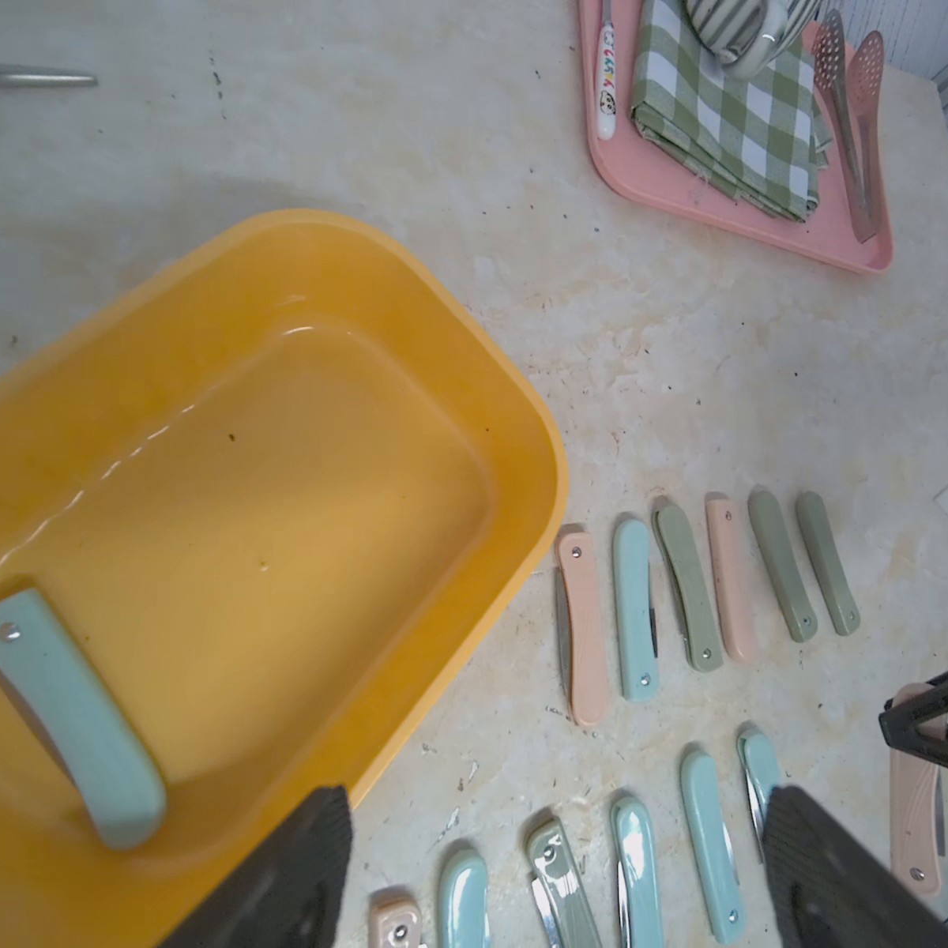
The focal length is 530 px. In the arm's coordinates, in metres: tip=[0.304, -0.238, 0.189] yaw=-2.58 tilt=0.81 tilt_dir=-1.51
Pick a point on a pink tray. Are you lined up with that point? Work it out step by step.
Pink tray: at (642, 172)
Where the gripper would land if lowered vertically: (397, 704)
Gap right in the image ≈ 0.165 m
Gap up in the image ≈ 0.317 m
Image right, in the arm's axes = (cos(yaw), sin(yaw)) = (cos(-2.58), sin(-2.58)) = (-0.846, -0.533)
Image up, in the arm's axes = (-sin(yaw), cos(yaw)) = (0.533, -0.846)
Move = gap right × image right + gap up × image up = 0.165 × (-0.846, -0.533) + 0.317 × (0.533, -0.846) = (0.029, -0.356) m
New position = tip + move = (0.304, -0.238) + (0.029, -0.356) = (0.333, -0.594) m
Length of the move = √(0.029² + (-0.356)²) = 0.357 m
Lined up (within 0.02 m)? 0.357 ≥ 0.02, so no
